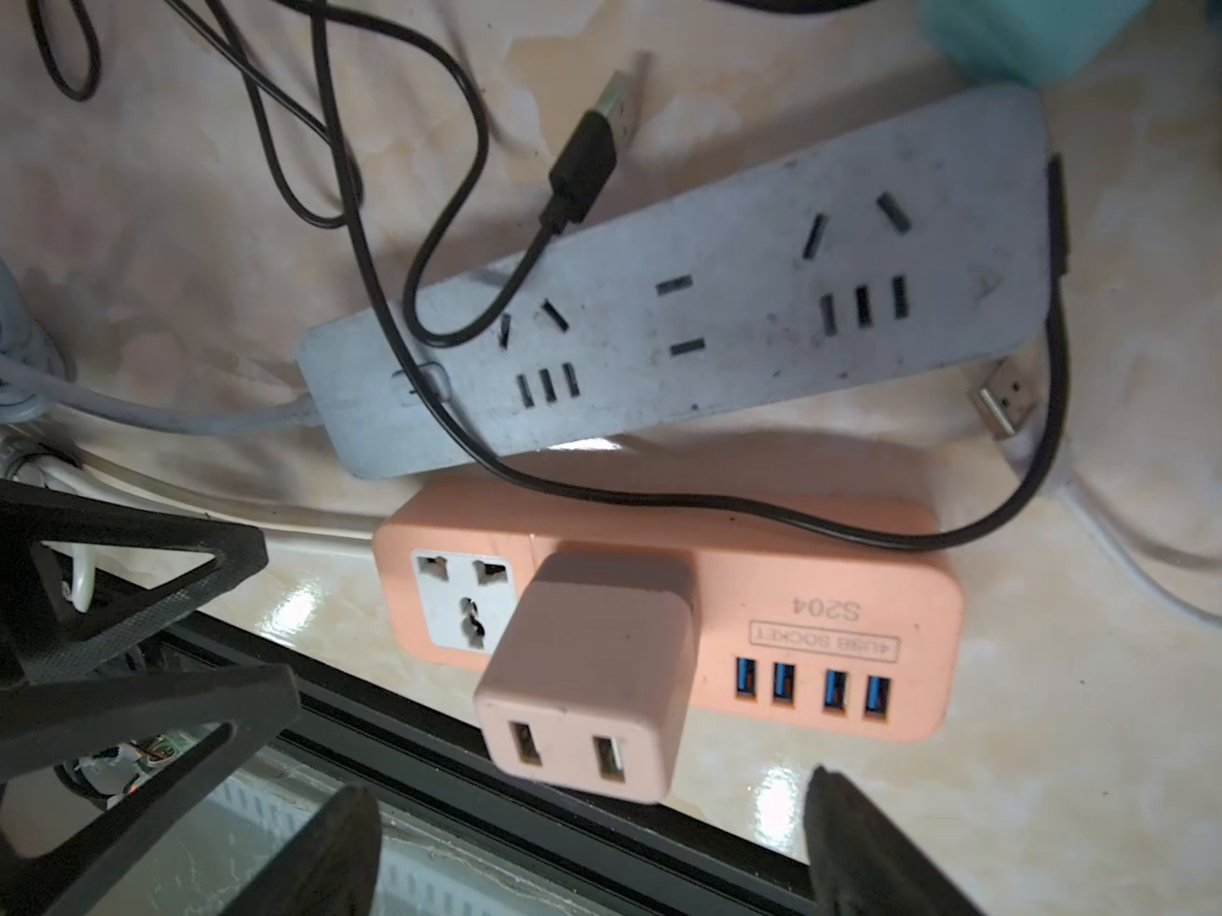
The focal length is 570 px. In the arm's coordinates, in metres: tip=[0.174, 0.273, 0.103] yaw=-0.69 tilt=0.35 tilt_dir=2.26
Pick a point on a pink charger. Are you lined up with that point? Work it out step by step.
Pink charger: pixel (592, 680)
Where the gripper would land: (622, 744)
Error right in the picture ~ -0.009 m
Error up in the picture ~ 0.008 m
Picture right, in the arm's axes = (cos(yaw), sin(yaw)) = (cos(-0.69), sin(-0.69)) = (0.771, -0.637)
Picture up, in the arm's axes = (-sin(yaw), cos(yaw)) = (0.637, 0.771)
Move = error right * picture right + error up * picture up = -0.009 * (0.771, -0.637) + 0.008 * (0.637, 0.771) = (-0.002, 0.012) m
Goal = tip + move = (0.174, 0.273) + (-0.002, 0.012) = (0.172, 0.285) m
Length of the move = sqrt((-0.002)**2 + 0.012**2) = 0.012 m
Lined up (within 0.02 m)? 0.012 < 0.02, so yes
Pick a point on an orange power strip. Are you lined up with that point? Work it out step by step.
Orange power strip: pixel (851, 607)
Where the gripper would land: (622, 744)
Error right in the picture ~ 0.041 m
Error up in the picture ~ 0.008 m
Picture right, in the arm's axes = (cos(yaw), sin(yaw)) = (cos(-0.69), sin(-0.69)) = (0.771, -0.637)
Picture up, in the arm's axes = (-sin(yaw), cos(yaw)) = (0.637, 0.771)
Move = error right * picture right + error up * picture up = 0.041 * (0.771, -0.637) + 0.008 * (0.637, 0.771) = (0.037, -0.020) m
Goal = tip + move = (0.174, 0.273) + (0.037, -0.020) = (0.211, 0.253) m
Length of the move = sqrt(0.037**2 + (-0.020)**2) = 0.042 m
Lined up (within 0.02 m)? 0.042 >= 0.02, so no
